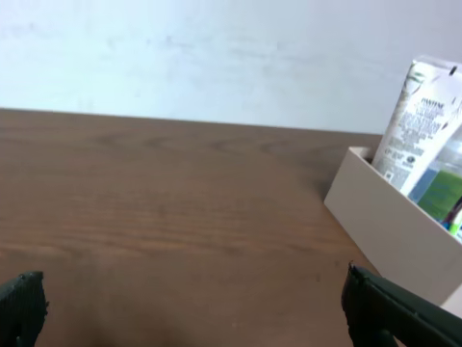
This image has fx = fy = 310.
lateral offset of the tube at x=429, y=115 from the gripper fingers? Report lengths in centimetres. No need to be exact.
My estimate is 26 centimeters right.
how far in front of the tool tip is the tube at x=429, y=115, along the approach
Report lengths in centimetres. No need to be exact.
25 centimeters along the approach axis.
